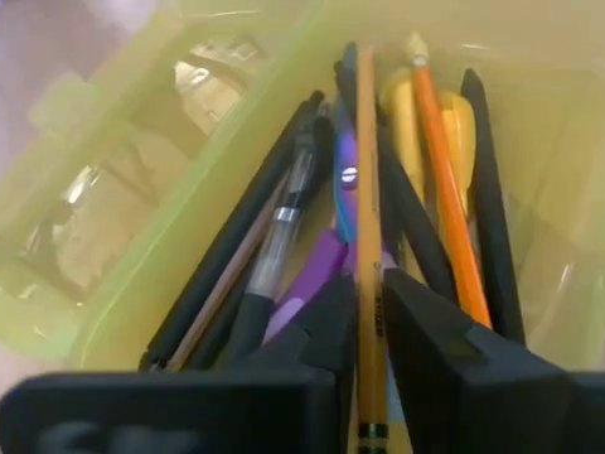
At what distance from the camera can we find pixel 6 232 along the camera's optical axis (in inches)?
9.15

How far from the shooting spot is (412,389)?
78 millimetres

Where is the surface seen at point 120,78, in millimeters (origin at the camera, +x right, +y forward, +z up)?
(-124, 283, 101)

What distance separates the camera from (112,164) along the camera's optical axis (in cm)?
23.7

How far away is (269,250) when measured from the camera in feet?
0.48

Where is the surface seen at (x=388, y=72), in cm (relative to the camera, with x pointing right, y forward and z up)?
(4.0, 18.2, 7.1)

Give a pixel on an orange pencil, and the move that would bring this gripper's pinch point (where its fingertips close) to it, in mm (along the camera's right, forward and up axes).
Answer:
(445,189), offset (31, 25, 31)

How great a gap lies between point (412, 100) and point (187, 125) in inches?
5.22

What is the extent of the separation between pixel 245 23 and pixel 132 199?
145 millimetres

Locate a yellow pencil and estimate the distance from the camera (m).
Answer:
[367, 189], 0.119 m

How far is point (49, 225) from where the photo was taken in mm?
226

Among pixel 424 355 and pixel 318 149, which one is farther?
pixel 318 149

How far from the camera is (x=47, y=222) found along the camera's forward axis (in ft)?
0.75

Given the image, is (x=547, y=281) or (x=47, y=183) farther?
(x=47, y=183)

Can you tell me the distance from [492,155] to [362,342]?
0.10 metres

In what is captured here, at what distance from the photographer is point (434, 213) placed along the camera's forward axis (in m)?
0.14

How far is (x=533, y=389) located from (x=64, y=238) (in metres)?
0.23

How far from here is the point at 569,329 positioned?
12.5 centimetres

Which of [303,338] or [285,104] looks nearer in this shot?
[303,338]
